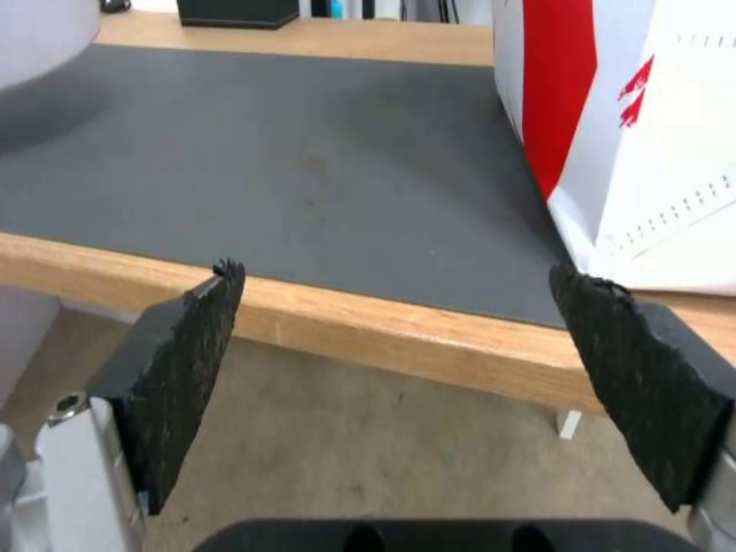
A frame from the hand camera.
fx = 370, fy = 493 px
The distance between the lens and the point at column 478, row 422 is 109.6cm.
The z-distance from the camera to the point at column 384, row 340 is 22.2cm.
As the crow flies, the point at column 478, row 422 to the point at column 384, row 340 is 97.5cm.
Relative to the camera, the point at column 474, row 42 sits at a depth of 61.4cm.
